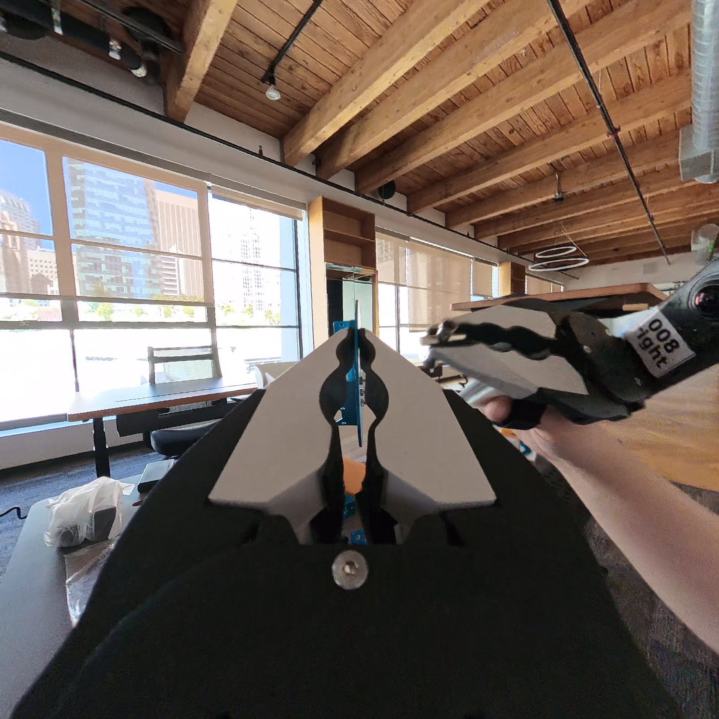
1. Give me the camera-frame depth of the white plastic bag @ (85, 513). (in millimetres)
476
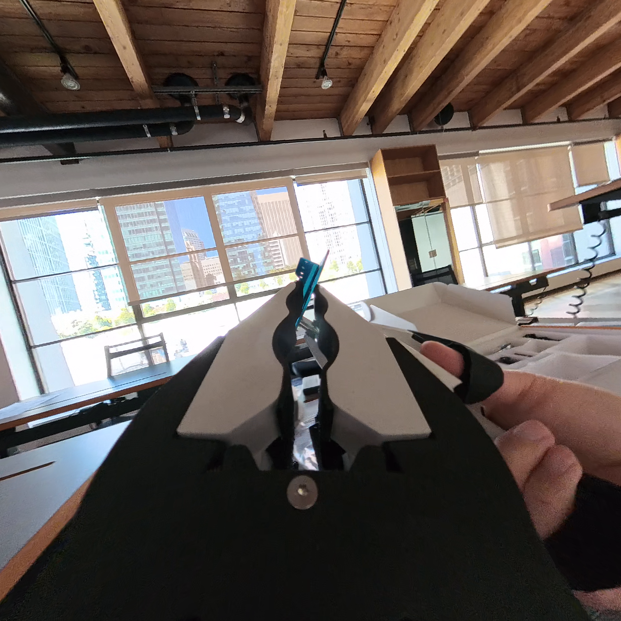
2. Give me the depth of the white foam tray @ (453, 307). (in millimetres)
933
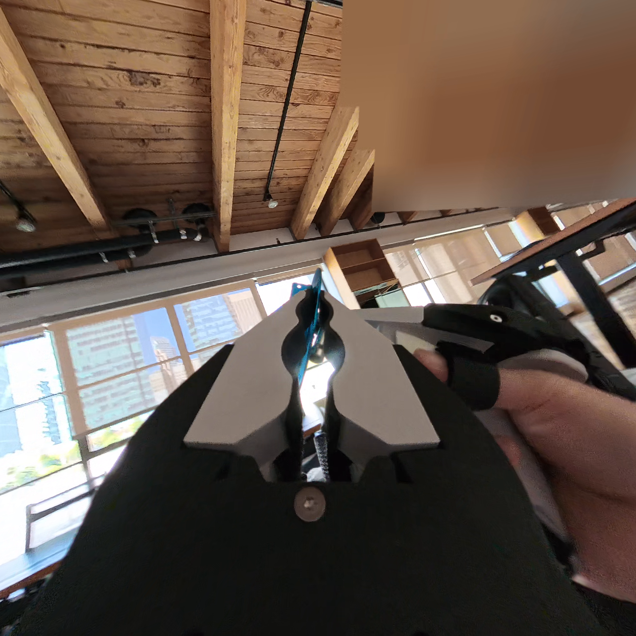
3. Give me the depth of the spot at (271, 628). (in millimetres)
37
